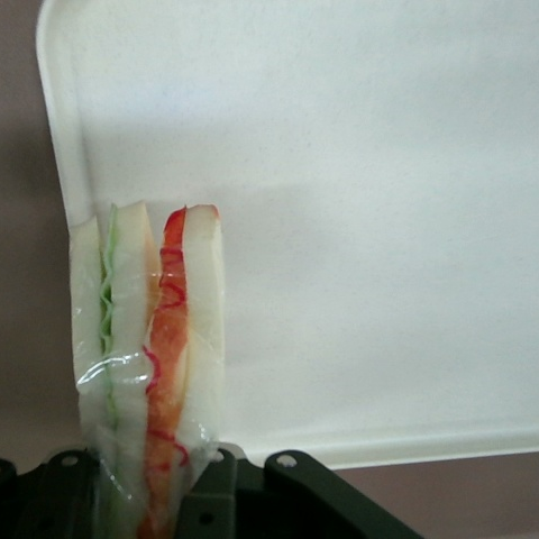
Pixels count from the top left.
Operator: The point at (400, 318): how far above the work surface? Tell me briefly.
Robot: The point at (400, 318) is 0.0 in above the work surface.
